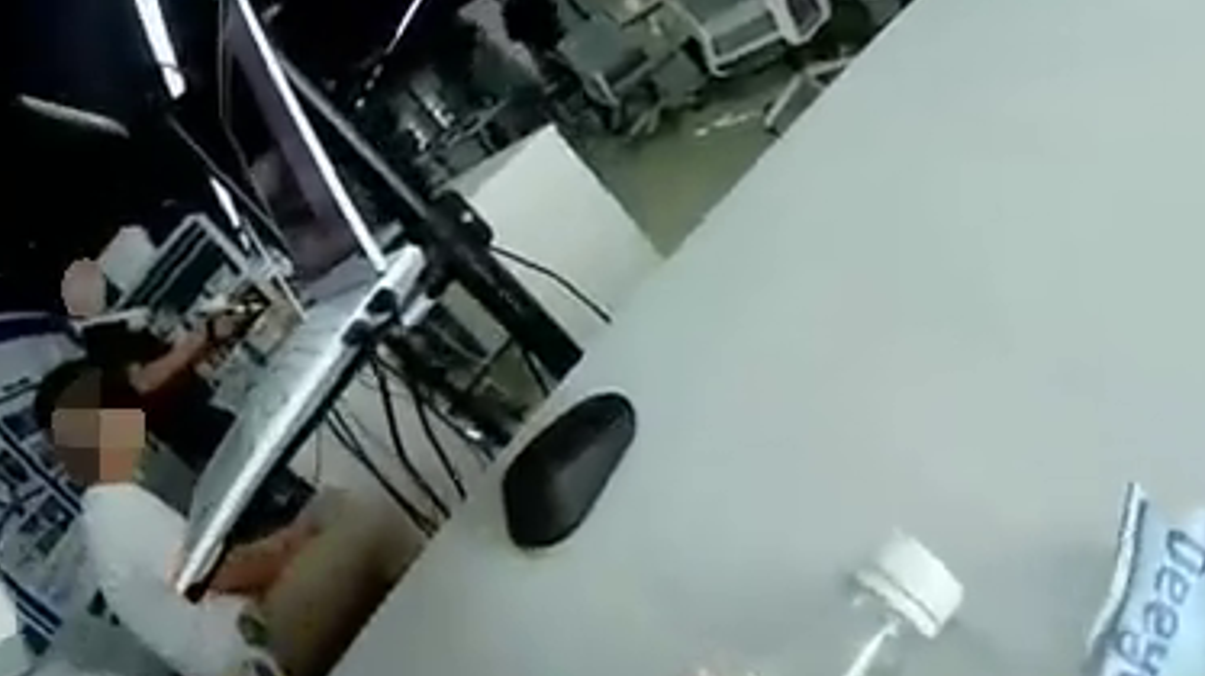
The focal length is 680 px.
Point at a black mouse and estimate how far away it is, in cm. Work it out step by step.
Location: (552, 484)
Edge pixels: (511, 527), (631, 406)
Apparent size = sqrt((631 - 511)**2 + (527 - 406)**2) = 170 px
Physical size ~ 9.4 cm
Distance = focal length * physical size / apparent size = 680 * 9.4 / 170 = 37.6 cm
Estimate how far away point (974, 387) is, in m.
0.252
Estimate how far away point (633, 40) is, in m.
4.088
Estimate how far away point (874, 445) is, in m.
0.266
